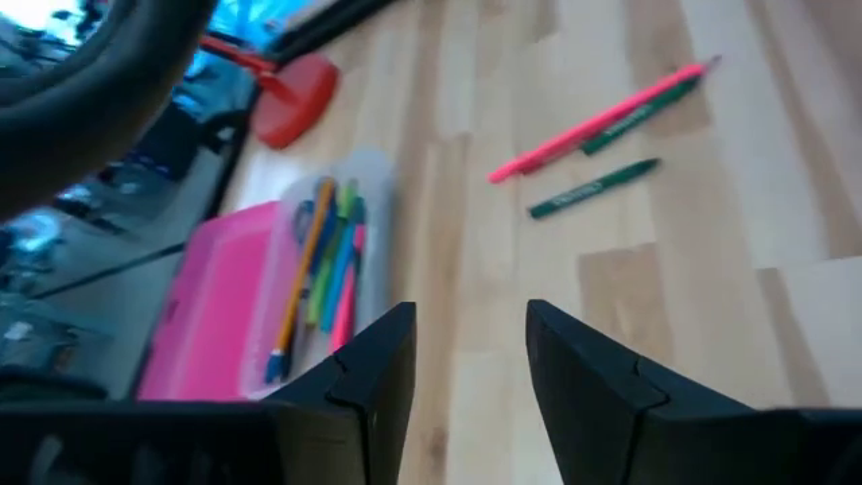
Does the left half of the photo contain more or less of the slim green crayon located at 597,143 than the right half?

Less.

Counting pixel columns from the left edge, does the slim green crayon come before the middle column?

No.

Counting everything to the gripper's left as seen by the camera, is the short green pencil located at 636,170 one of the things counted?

No.

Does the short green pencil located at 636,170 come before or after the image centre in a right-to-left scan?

Before.

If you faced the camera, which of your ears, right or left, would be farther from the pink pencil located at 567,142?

Right.

